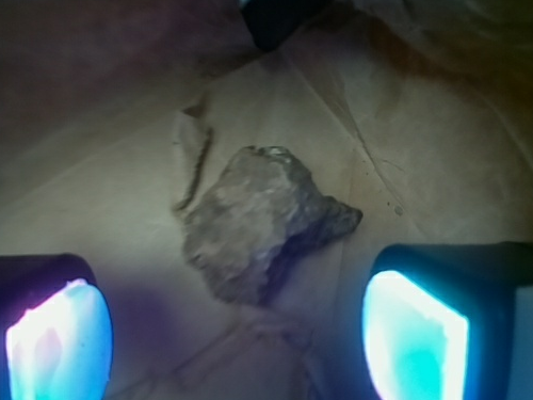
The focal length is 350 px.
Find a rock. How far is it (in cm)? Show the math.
Position in the image: (264, 214)
Edges: (211, 290), (310, 174)
Size in pixels = sqrt((310 - 211)**2 + (290 - 174)**2) = 153 px
Physical size ~ 3.3 cm
Distance = focal length * physical size / size in pixels = 350 * 3.3 / 153 = 7.5 cm
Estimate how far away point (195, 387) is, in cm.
8.5
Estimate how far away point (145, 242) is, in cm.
9.5
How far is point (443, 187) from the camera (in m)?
0.10
